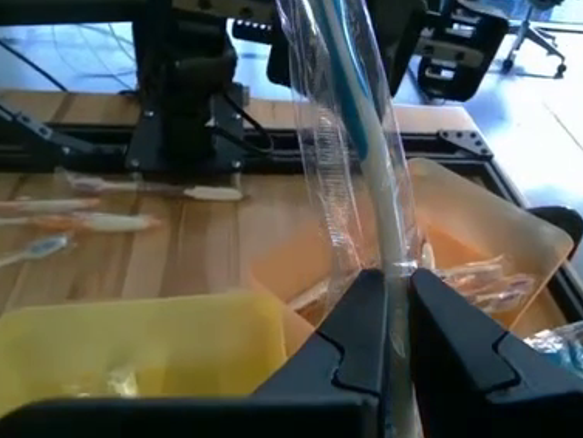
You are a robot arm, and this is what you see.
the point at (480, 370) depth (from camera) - 6.2 cm
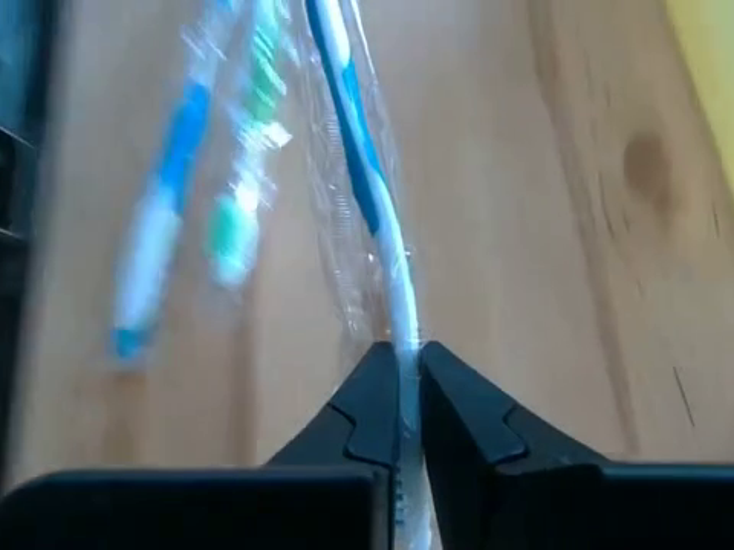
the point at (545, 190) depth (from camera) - 18.8 cm
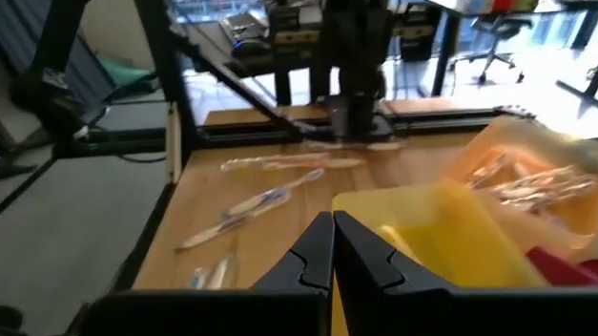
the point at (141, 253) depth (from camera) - 43.4 cm
